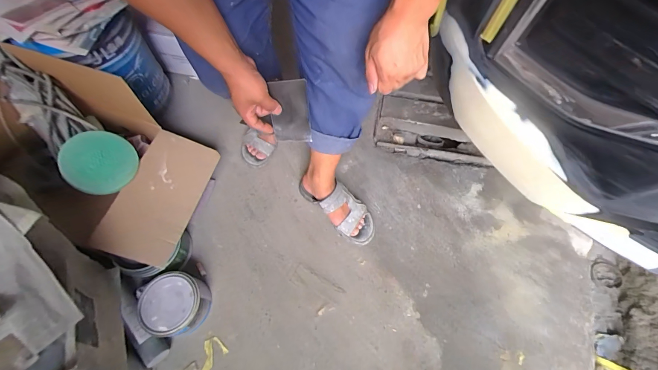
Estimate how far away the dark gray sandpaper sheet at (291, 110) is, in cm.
57.8
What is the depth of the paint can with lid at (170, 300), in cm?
68.4
